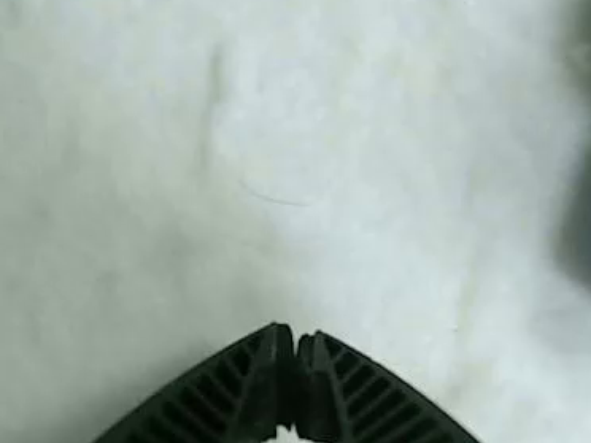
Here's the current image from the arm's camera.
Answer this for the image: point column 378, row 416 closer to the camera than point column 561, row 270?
Yes

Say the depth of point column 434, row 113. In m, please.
0.14 metres

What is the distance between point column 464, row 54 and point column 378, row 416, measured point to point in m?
0.08 metres

